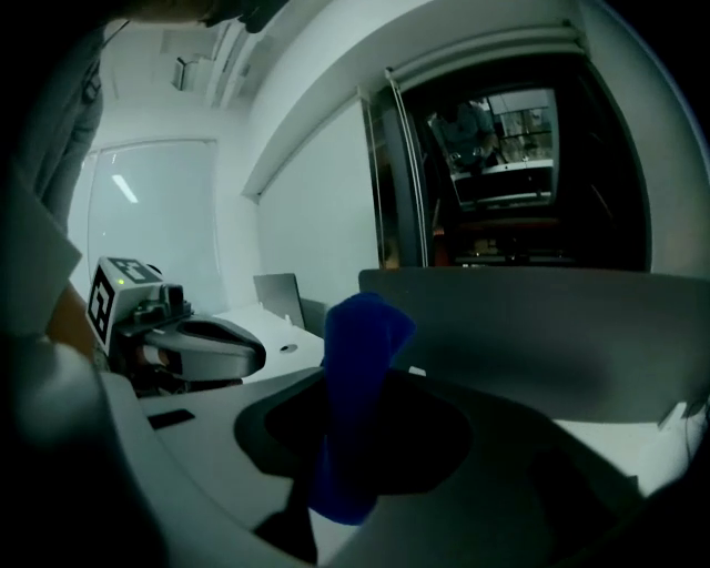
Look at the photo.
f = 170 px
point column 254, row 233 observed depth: 137.6 centimeters
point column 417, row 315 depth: 27.4 centimeters
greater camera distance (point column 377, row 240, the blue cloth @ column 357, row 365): point column 377, row 240
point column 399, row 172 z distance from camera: 51.9 centimeters
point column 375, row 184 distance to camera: 52.5 centimeters
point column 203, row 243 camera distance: 107.9 centimeters
